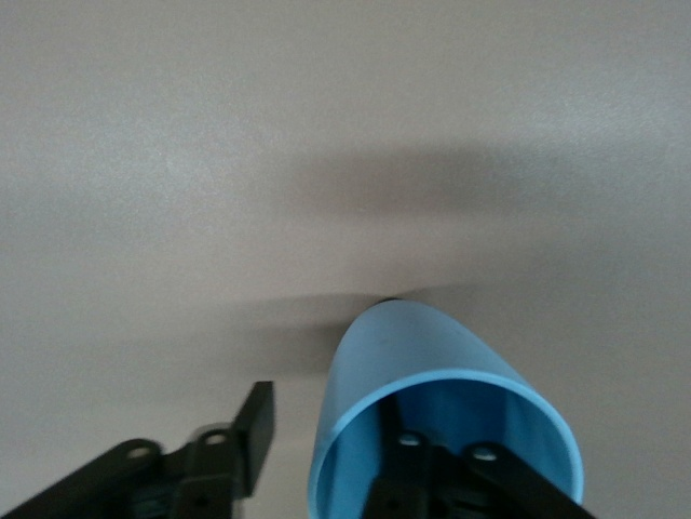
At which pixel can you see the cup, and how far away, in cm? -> (416, 372), 10.7 centimetres
